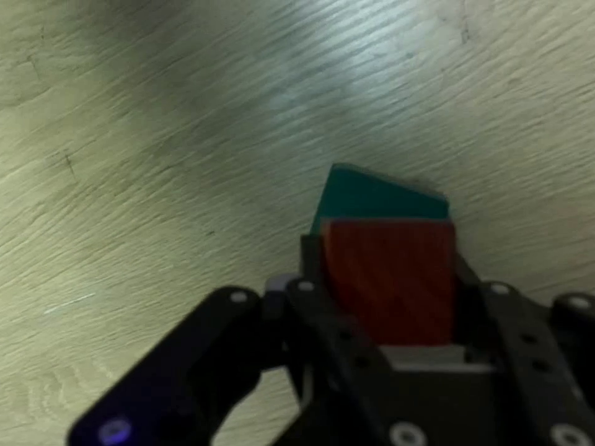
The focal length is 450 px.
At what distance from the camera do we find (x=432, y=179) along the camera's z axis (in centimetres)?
23.2

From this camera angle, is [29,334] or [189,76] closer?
[189,76]

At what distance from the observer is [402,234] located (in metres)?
0.144

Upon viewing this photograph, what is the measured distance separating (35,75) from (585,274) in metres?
0.326

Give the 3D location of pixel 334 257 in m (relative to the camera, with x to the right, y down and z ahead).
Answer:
(0.012, 0.011, 0.143)

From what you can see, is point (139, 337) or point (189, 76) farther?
point (139, 337)

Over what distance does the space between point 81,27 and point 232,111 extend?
106mm

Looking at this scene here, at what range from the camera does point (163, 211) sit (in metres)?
0.269

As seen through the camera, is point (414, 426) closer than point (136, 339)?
Yes

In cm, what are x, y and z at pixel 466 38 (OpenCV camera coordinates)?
(8.0, -8.8, 22.0)

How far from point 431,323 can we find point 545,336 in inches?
1.65

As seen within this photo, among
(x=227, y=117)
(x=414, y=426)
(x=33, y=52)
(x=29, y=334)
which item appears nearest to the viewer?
(x=414, y=426)

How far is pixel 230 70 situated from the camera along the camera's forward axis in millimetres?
248

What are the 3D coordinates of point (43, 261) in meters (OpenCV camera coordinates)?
(-0.167, 0.025, 0.294)

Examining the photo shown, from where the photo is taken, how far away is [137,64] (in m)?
0.259

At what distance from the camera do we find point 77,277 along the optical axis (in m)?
0.290

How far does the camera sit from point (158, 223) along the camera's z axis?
10.67 inches

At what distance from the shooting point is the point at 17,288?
0.302 meters

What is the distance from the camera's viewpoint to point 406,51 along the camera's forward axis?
0.226m

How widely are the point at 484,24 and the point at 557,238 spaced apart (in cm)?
10.8

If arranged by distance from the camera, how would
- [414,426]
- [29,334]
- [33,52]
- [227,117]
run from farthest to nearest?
[29,334] → [33,52] → [227,117] → [414,426]

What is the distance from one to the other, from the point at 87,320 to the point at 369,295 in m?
0.224

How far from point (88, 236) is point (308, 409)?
240 mm
